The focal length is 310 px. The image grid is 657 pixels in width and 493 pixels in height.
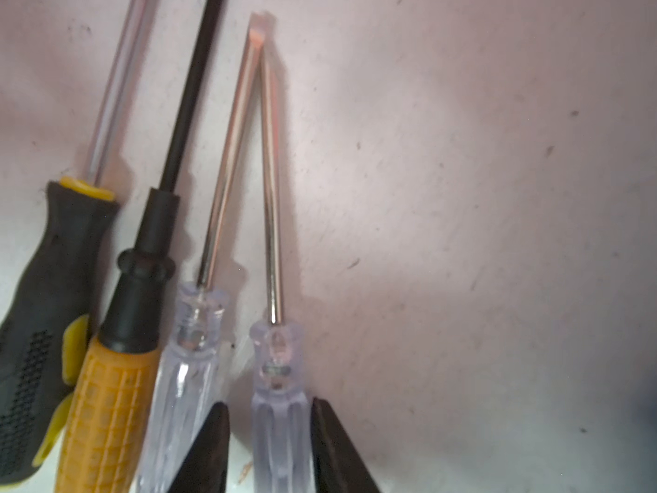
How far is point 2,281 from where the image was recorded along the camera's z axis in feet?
0.28

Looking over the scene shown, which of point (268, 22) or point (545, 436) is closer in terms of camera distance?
point (268, 22)

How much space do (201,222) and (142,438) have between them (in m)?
0.06

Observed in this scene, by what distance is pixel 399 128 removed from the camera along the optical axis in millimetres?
92

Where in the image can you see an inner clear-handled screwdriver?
(184, 373)

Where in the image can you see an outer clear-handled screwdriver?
(278, 427)

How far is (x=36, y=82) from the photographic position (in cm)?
8.0

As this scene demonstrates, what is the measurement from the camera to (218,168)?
0.290ft

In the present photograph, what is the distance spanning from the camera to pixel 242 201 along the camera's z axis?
0.295 ft

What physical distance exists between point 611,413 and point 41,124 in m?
0.19

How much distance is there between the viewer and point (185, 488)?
0.06 meters

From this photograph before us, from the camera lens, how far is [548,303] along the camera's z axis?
4.02 inches

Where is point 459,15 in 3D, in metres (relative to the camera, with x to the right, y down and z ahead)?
(0.033, -0.058, 0.091)

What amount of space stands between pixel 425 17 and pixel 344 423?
0.11 m

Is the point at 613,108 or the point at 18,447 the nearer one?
the point at 18,447

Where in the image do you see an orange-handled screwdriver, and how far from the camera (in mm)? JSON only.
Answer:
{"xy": [106, 422], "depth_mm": 74}

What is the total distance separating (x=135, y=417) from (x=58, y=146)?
0.263 feet

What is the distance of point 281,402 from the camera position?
9.1 cm

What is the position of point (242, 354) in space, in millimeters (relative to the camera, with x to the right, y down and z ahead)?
(-27, 32, 95)

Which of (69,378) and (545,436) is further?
(545,436)

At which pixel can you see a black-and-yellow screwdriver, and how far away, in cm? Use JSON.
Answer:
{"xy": [30, 349], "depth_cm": 6.8}
